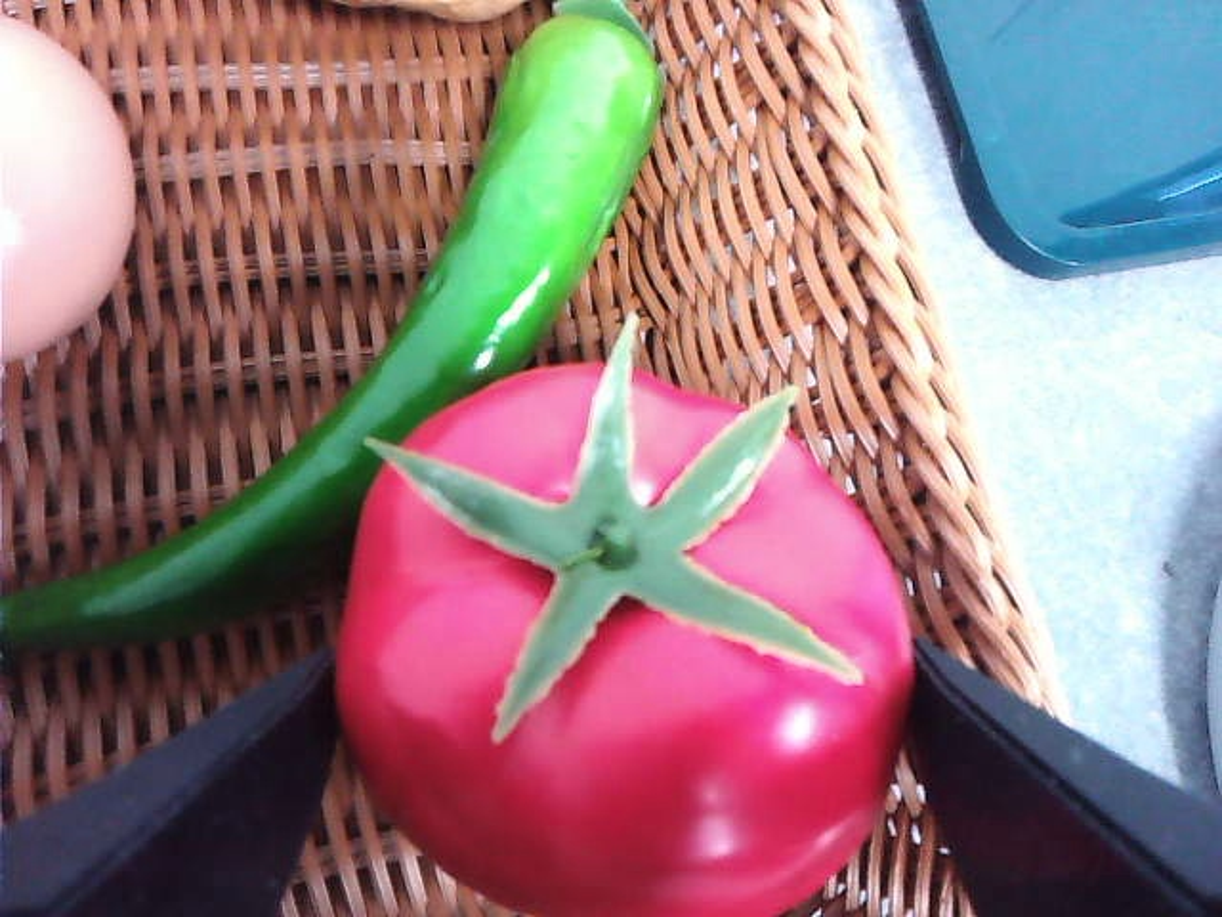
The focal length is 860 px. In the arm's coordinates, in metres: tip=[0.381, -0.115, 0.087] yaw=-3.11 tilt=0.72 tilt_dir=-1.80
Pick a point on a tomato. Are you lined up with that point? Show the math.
Tomato: pixel (621, 652)
Spot straight below the gripper: (632, 667)
Offset right in the image ≈ -0.007 m
Offset up in the image ≈ -0.002 m
Image right, in the arm's axes = (cos(yaw), sin(yaw)) = (cos(-3.11), sin(-3.11)) = (-1.000, -0.032)
Image up, in the arm's axes = (-sin(yaw), cos(yaw)) = (0.032, -1.000)
Move = offset right * image right + offset up * image up = -0.007 * (-1.000, -0.032) + (-0.002) * (0.032, -1.000) = (0.007, 0.002) m
Target = tip + move = (0.381, -0.115) + (0.007, 0.002) = (0.388, -0.113) m
Length of the move = sqrt(0.007^2 + 0.002^2) = 0.007 m
Lined up (within 0.02 m)? 0.007 < 0.02, so yes
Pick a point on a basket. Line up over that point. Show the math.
Basket: pixel (821, 251)
Spot straight below the gripper: (632, 667)
Offset right in the image ≈ 0.035 m
Offset up in the image ≈ 0.072 m
Image right, in the arm's axes = (cos(yaw), sin(yaw)) = (cos(-3.11), sin(-3.11)) = (-1.000, -0.032)
Image up, in the arm's axes = (-sin(yaw), cos(yaw)) = (0.032, -1.000)
Move = offset right * image right + offset up * image up = 0.035 * (-1.000, -0.032) + 0.072 * (0.032, -1.000) = (-0.033, -0.073) m
Target = tip + move = (0.381, -0.115) + (-0.033, -0.073) = (0.348, -0.188) m
Length of the move = sqrt((-0.033)^2 + (-0.073)^2) = 0.080 m
Lined up before moving (within 0.02 m)? 0.080 >= 0.02, so no
